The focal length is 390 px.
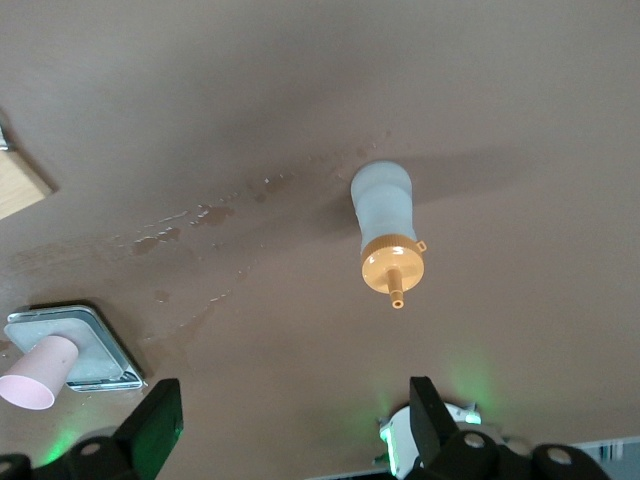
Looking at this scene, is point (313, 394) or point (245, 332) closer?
point (245, 332)

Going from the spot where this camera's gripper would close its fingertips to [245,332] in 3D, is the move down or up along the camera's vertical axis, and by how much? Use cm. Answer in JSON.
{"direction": "down", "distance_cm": 8.7}

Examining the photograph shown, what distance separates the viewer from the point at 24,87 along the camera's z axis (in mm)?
412

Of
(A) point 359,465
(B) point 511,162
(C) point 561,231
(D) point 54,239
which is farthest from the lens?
(A) point 359,465

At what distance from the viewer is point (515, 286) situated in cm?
53.8

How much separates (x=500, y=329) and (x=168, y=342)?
21.18 inches

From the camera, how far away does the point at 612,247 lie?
0.492 m

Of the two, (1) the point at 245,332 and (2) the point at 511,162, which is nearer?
(2) the point at 511,162

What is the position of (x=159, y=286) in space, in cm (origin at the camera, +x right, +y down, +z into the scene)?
(-24.3, 6.7, 57.4)

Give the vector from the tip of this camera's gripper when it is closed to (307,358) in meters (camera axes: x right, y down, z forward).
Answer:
(-0.014, 0.138, 0.492)

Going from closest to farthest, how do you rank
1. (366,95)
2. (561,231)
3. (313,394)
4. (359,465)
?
1. (366,95)
2. (561,231)
3. (313,394)
4. (359,465)

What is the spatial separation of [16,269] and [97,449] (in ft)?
2.013

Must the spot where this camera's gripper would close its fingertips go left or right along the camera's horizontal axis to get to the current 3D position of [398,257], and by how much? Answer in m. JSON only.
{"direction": "right", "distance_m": 0.073}

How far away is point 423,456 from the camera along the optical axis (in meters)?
0.131

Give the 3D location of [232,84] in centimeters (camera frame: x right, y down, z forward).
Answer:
(-9.4, -16.4, 40.1)

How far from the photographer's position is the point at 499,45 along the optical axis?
366mm

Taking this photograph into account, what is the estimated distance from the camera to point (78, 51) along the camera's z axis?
38.9cm

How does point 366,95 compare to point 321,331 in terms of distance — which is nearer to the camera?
point 366,95

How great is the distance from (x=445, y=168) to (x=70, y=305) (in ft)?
1.956

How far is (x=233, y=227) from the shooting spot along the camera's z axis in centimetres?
50.5

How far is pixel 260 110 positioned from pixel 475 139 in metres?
0.235

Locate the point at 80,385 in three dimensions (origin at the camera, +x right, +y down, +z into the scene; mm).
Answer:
(-438, 260, 694)

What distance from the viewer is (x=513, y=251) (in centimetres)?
50.4

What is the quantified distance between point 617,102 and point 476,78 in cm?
14.7

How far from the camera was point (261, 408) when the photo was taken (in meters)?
0.756

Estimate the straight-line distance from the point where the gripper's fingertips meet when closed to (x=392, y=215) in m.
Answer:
0.222

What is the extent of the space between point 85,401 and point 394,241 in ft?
2.555
